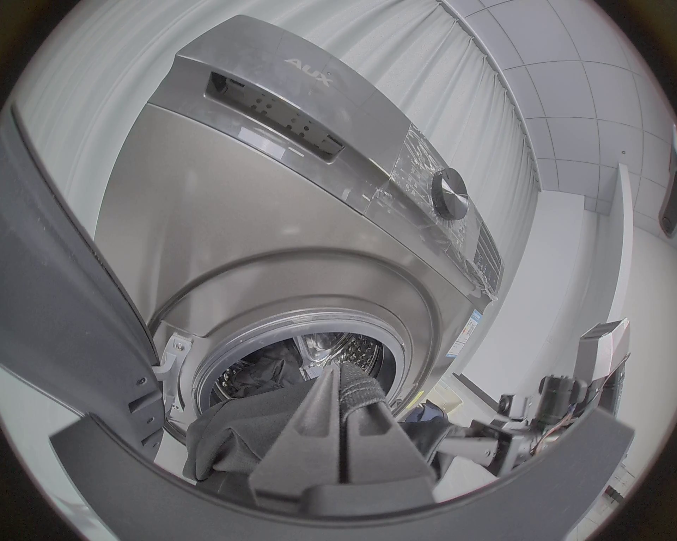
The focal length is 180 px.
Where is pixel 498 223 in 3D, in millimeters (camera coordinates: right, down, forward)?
(1354, -397, 1226)

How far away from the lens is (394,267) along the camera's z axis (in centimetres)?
19.7

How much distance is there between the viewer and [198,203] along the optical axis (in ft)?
0.357

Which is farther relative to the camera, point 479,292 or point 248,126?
point 479,292

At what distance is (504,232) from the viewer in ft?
4.357

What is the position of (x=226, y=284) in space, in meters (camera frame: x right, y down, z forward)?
(-0.097, 0.012, 0.144)

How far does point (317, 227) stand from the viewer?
0.484 ft

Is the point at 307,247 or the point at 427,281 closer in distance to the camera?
the point at 307,247

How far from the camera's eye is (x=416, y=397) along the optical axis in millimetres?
331

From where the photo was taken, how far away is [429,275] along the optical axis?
0.704 feet

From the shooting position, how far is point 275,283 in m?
0.161

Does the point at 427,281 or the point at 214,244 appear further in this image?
the point at 427,281

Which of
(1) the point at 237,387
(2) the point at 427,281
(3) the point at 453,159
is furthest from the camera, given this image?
(3) the point at 453,159

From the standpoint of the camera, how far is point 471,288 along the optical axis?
269 millimetres

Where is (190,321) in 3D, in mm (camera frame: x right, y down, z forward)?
(-138, 48, 139)

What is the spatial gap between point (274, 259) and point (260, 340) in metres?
0.081

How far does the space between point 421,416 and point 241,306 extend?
68.6 centimetres

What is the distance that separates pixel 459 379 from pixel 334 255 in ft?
9.033

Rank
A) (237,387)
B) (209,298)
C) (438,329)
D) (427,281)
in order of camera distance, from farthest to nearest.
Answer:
(237,387)
(438,329)
(427,281)
(209,298)

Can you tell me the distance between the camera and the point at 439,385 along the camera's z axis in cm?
79.5

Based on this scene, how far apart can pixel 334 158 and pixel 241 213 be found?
8.3 centimetres

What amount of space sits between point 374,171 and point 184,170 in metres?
0.149

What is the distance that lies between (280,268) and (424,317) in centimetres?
21.6
